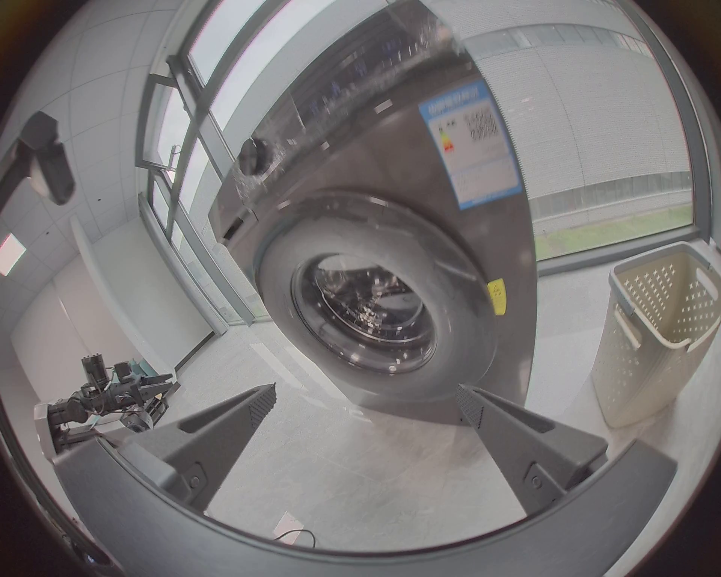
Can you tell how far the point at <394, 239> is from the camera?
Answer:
24 centimetres.
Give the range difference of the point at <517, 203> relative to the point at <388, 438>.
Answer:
-40 centimetres.
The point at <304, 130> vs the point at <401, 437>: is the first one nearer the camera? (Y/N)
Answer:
Y.
